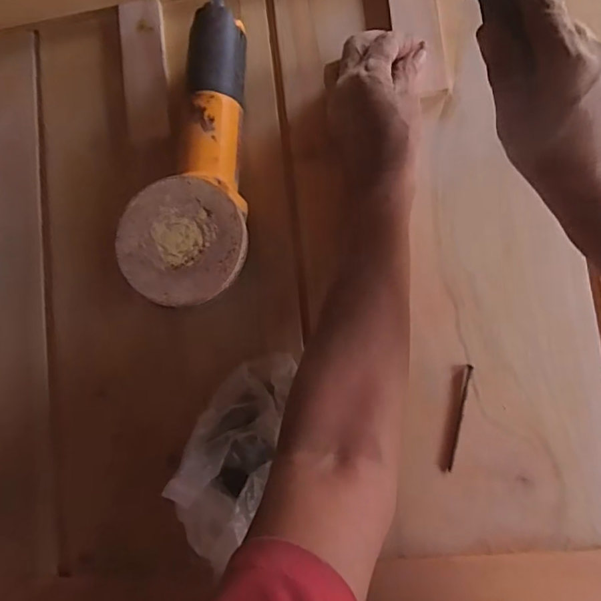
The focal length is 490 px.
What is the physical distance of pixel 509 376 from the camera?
442 millimetres

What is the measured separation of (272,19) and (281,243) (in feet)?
0.780

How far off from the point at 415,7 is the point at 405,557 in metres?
0.517

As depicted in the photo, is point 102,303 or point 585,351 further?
point 102,303

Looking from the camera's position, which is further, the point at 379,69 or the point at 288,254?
the point at 288,254

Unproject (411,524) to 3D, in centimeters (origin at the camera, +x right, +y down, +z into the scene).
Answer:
(10.0, 20.1, 44.0)

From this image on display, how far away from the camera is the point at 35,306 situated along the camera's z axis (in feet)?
1.677

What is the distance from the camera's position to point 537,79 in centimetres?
31.2

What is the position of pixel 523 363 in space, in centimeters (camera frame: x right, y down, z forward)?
(20.1, 5.7, 44.1)

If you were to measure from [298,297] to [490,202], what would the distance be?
202 mm

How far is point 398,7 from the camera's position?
1.569 ft

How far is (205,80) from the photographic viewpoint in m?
0.448

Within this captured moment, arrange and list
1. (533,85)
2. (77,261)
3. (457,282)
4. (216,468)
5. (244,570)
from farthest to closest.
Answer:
(77,261), (457,282), (216,468), (533,85), (244,570)

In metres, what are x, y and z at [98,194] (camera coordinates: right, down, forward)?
(-0.211, -0.111, 0.512)

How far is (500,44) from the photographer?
33.0 cm

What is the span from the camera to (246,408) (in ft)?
1.473

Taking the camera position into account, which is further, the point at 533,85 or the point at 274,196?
the point at 274,196

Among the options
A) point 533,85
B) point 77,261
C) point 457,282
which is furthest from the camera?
point 77,261

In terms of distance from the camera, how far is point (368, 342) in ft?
1.193

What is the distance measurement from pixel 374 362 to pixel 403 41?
0.290 metres

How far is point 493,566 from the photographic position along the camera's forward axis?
42.3 centimetres

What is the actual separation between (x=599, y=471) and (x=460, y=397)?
0.130m

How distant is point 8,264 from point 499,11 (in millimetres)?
508
